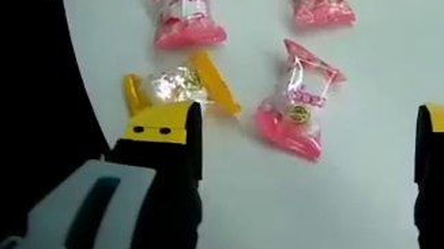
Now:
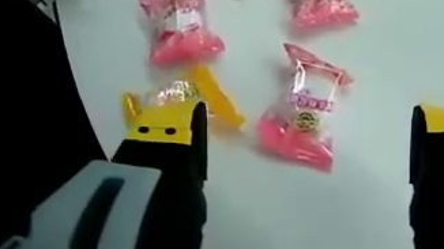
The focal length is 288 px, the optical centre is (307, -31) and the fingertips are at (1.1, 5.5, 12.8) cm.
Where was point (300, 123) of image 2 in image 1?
[293, 115]
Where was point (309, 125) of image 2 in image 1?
[302, 118]
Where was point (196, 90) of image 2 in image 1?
[197, 77]
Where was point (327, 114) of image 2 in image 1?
[319, 109]
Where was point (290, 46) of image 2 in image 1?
[290, 43]
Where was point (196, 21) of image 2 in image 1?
[201, 9]
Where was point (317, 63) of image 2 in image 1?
[313, 61]
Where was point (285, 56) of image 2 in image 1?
[284, 51]
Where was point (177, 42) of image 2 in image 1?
[182, 30]
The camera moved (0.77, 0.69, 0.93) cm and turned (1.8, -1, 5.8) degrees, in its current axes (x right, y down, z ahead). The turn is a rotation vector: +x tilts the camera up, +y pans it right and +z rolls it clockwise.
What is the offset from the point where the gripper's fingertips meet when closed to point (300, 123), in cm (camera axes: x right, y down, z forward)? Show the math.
Same point in image 1: (293, 115)
Lens distortion: too large to triangulate
Estimated depth ≈ 13.8 cm
Right of the camera ≈ -0.4 cm
Down from the camera ≈ 8.2 cm
Offset = (right, down, depth) − fingertips = (-0.4, 8.2, 13.8) − (1.1, 5.5, 12.8) = (-1.5, 2.7, 1.0) cm
Between the fingers? no
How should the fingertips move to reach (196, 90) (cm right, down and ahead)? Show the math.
Same point in image 1: (197, 77)
Lens distortion: too large to triangulate
Estimated depth ≈ 14.7 cm
Right of the camera ≈ -6.4 cm
Down from the camera ≈ 7.0 cm
Offset = (right, down, depth) − fingertips = (-6.4, 7.0, 14.7) − (1.1, 5.5, 12.8) = (-7.5, 1.5, 1.9) cm
Between the fingers? no
